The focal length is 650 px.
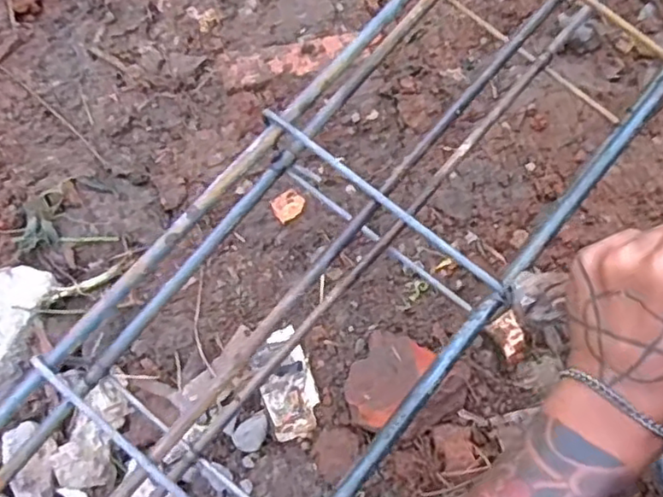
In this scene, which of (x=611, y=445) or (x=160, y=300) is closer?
(x=611, y=445)

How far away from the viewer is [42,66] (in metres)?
0.741

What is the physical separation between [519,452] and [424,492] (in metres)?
0.311

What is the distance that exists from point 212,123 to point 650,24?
1.630ft

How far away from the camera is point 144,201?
66.6 cm

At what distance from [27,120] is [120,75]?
0.114 metres

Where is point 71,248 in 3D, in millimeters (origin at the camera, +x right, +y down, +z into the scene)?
(-261, 0, 651)

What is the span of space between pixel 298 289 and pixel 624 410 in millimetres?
181

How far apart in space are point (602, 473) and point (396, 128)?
0.463 metres

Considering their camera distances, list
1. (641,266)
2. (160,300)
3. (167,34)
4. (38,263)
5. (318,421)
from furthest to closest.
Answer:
(167,34) → (38,263) → (318,421) → (160,300) → (641,266)

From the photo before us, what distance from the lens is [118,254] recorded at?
0.647 m

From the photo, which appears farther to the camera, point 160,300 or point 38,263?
point 38,263

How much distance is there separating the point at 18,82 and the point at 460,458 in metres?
0.616

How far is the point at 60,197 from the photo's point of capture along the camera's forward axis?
649mm

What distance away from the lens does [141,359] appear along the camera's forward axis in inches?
24.73

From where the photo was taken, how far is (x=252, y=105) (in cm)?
68.4

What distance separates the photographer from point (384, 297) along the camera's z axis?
2.070ft

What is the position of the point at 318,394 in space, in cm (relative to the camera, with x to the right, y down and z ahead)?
(-1.2, 13.4, 59.9)

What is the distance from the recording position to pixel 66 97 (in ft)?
2.372

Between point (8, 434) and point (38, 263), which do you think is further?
point (38, 263)

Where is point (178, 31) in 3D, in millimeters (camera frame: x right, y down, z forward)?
(-172, -243, 727)

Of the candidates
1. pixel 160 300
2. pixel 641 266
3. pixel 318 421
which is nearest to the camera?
pixel 641 266

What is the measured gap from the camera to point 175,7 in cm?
73.8
